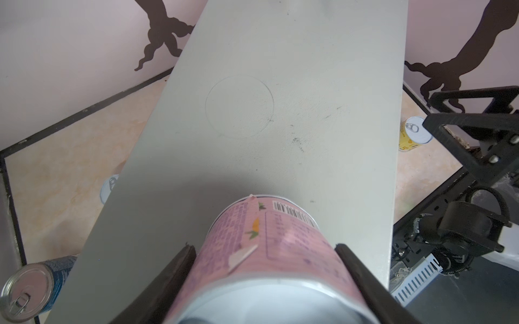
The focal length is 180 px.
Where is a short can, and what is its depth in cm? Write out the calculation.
Location: (415, 136)
Edges: (406, 120), (417, 146)
Size in pixels = √((417 - 406)² + (146 - 120)²) = 28 px
Actual size ≈ 7.1 cm
Depth = focal length × actual size / size in pixels = 180 × 7.1 / 28 = 45.6 cm
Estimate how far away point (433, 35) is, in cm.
50.8
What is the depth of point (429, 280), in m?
0.429
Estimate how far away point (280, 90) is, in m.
0.166
